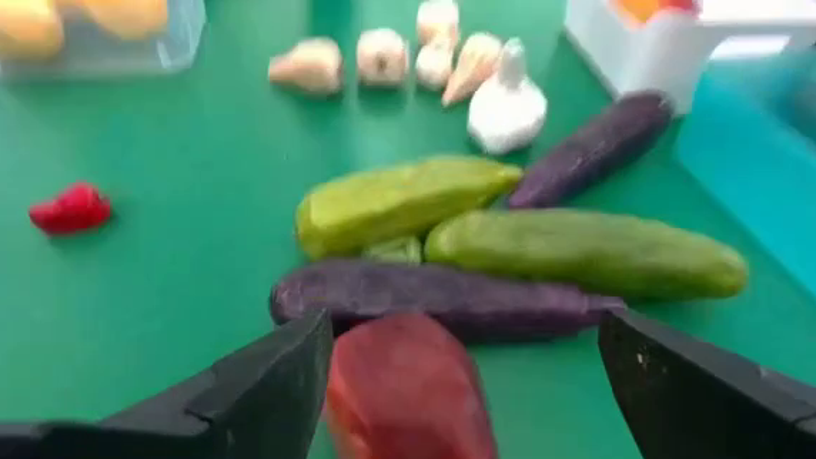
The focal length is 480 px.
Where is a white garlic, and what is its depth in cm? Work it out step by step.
Location: (381, 43)
Edge pixels: (357, 57), (407, 57)
Apparent size = 407 - 357 = 50 px
Physical size ~ 4.0 cm
Distance from the camera = focal length * physical size / apparent size = 480 * 4.0 / 50 = 38.4 cm
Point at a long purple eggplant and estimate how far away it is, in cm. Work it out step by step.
Location: (619, 134)
Edge pixels: (574, 133), (605, 174)
Apparent size = sqrt((605 - 574)**2 + (174 - 133)**2) = 51 px
Physical size ~ 3.3 cm
Distance from the camera = focal length * physical size / apparent size = 480 * 3.3 / 51 = 31.1 cm
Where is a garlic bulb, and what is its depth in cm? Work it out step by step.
Location: (508, 107)
Edge pixels: (483, 84), (543, 121)
Apparent size = sqrt((543 - 483)**2 + (121 - 84)**2) = 70 px
Physical size ~ 5.0 cm
Distance from the camera = focal length * physical size / apparent size = 480 * 5.0 / 70 = 34.3 cm
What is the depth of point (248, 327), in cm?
23.9
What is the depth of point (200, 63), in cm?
41.3
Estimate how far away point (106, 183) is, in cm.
30.5
